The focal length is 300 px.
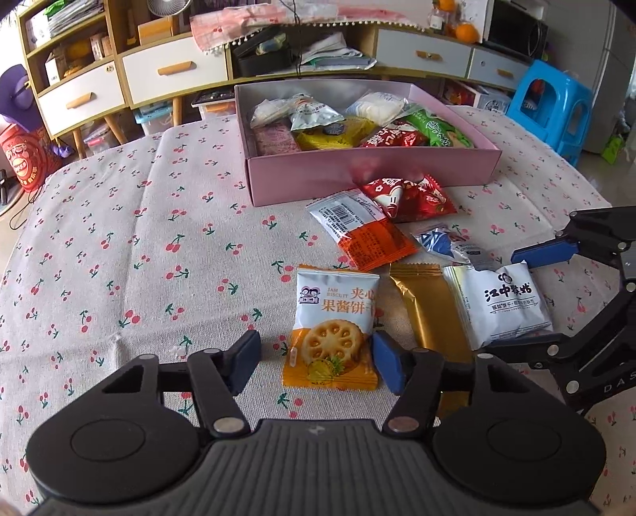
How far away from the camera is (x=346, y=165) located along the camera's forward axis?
216 mm

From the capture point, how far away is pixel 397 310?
0.567 ft

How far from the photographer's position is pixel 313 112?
9.51 inches

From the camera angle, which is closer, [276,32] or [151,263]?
[151,263]

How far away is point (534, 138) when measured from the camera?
365mm

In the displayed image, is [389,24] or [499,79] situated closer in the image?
[389,24]

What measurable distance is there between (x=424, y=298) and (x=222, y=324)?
0.392 ft

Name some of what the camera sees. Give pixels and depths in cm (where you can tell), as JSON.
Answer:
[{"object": "red packet", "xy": [410, 197], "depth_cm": 21.5}, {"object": "pink box", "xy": [358, 175], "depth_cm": 22.6}, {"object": "blue stool", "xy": [551, 105]}, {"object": "jam biscuit packet", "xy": [334, 326], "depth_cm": 14.8}, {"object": "orange-and-white packet", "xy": [360, 228], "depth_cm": 19.8}]

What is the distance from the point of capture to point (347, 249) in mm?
194

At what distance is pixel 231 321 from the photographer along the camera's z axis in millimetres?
167

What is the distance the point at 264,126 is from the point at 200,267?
0.15 meters

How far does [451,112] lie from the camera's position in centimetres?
29.5

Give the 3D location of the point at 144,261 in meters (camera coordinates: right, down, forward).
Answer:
(-0.129, -0.006, 0.197)

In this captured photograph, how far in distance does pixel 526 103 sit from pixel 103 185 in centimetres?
174.8

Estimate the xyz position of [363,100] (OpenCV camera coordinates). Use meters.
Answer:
(0.057, -0.201, 0.307)

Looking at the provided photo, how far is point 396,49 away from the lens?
871mm

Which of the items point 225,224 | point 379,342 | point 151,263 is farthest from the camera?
point 225,224

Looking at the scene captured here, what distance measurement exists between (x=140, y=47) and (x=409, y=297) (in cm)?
108.3
